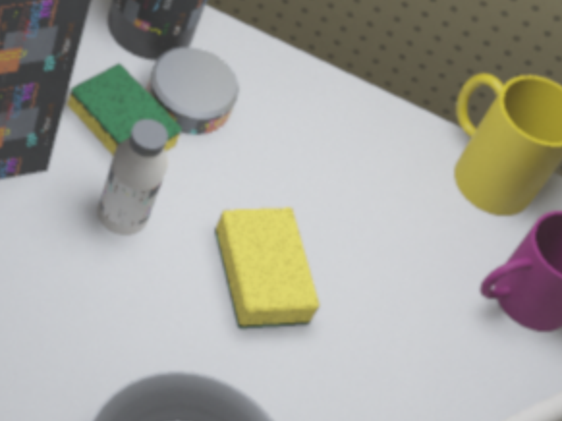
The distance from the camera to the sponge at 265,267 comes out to 1.25 m.
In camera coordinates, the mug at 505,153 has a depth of 1.34 m.
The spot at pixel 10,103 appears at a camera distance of 1.17 m.
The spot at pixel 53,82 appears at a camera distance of 1.17 m.
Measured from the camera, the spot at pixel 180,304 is 1.25 m away.
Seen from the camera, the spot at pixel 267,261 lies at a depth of 1.26 m.
